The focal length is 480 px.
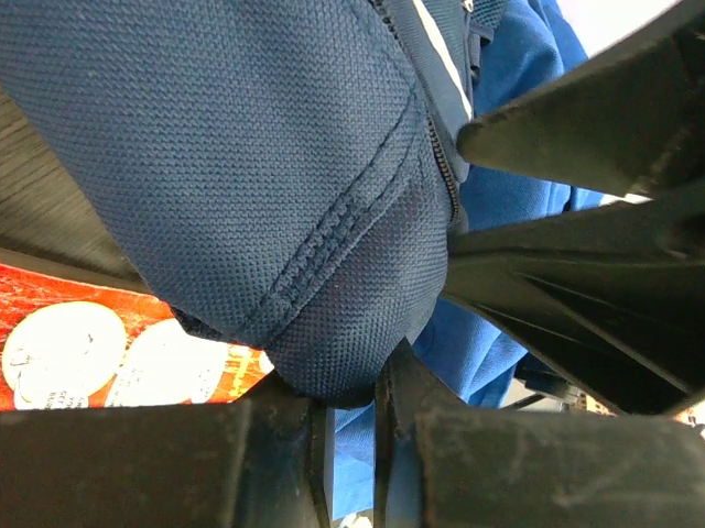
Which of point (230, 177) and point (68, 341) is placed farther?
point (68, 341)

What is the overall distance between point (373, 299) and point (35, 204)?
0.557 ft

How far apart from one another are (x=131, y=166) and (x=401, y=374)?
61 millimetres

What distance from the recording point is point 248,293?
86 mm

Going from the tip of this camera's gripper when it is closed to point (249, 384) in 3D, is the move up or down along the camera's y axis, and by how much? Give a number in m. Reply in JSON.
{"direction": "down", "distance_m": 0.048}

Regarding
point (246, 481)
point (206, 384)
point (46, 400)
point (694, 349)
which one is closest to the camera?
point (246, 481)

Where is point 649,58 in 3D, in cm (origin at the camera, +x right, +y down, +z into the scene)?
(8.2, -5.7, 12.9)

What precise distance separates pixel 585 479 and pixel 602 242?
7.9cm

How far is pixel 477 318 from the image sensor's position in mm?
284

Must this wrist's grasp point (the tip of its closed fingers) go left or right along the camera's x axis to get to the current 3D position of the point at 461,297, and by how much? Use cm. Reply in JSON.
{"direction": "right", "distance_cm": 3.3}

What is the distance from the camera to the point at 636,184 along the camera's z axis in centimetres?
16.1

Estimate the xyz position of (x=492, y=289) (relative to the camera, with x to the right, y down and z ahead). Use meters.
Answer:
(0.039, 0.007, 0.132)

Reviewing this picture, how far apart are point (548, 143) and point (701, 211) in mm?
85

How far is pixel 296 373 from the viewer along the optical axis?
8.9 centimetres

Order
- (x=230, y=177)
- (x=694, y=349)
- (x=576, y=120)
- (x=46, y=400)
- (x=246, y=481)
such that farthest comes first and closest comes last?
(x=46, y=400)
(x=576, y=120)
(x=694, y=349)
(x=230, y=177)
(x=246, y=481)

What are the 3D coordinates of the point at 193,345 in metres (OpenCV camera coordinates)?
(-0.077, 0.040, 0.231)

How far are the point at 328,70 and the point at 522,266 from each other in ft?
0.222

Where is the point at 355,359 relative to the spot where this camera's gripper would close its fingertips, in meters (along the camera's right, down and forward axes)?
(0.001, -0.001, -0.059)

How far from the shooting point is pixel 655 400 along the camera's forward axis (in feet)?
0.395

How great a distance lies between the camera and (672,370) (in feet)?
0.363

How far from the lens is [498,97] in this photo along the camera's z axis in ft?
1.084

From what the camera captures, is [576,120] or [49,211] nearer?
[576,120]

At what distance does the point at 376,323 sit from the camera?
9.4 centimetres

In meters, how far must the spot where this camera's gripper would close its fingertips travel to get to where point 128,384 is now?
0.122

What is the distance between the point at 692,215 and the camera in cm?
8.4

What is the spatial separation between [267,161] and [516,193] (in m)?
0.238
